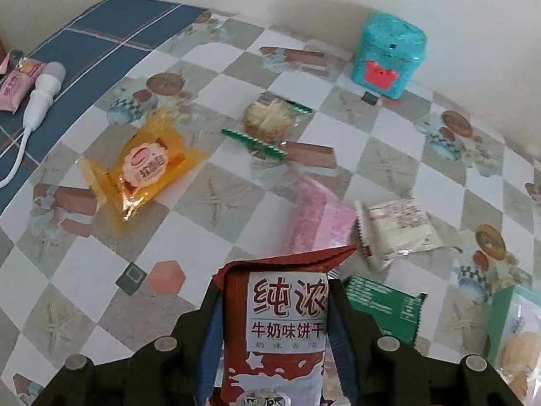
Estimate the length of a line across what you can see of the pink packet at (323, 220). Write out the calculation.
Real span ~ 4.8 cm
Opposite edges: (294, 214), (352, 227)
Span in pixels = sqrt((352 - 294)**2 + (227 - 214)**2) = 59 px
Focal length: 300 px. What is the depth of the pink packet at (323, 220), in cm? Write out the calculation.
Distance from the camera = focal length * real span / span in pixels = 300 * 4.8 / 59 = 24.4 cm
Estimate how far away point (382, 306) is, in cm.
21.3
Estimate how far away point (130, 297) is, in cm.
22.2
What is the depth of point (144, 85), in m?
0.330
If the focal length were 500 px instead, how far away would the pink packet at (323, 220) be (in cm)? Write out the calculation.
Distance from the camera = focal length * real span / span in pixels = 500 * 4.8 / 59 = 40.7 cm
